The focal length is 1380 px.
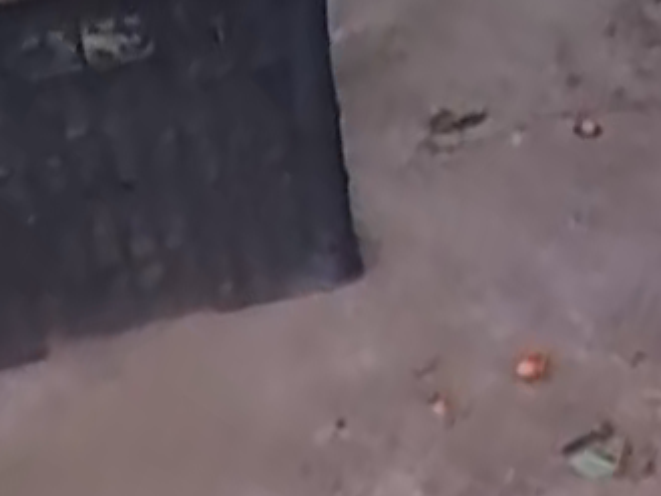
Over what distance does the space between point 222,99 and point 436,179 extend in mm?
273

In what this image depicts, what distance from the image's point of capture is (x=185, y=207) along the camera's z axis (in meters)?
1.00

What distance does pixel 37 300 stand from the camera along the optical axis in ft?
3.29

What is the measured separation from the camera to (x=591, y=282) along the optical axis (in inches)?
40.81

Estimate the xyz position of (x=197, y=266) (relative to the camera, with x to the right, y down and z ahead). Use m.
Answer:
(-0.098, 0.013, 1.026)

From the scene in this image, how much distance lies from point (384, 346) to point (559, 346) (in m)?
0.13

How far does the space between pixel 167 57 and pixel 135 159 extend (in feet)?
0.31

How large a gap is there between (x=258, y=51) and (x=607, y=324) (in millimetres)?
321

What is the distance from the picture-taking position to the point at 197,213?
39.54 inches

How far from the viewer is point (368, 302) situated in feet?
3.46

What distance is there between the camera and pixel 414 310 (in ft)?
3.43

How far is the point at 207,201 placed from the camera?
3.281 ft

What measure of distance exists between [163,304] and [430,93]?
1.746ft

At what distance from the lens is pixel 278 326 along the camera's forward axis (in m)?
1.02

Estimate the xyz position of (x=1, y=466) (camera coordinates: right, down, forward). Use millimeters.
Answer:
(-218, 144, 918)

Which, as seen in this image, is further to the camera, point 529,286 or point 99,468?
point 529,286

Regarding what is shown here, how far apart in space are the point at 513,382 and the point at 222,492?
220mm

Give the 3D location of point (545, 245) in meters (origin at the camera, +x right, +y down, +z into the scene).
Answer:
(0.169, -0.002, 1.090)

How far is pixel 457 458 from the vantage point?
899 mm
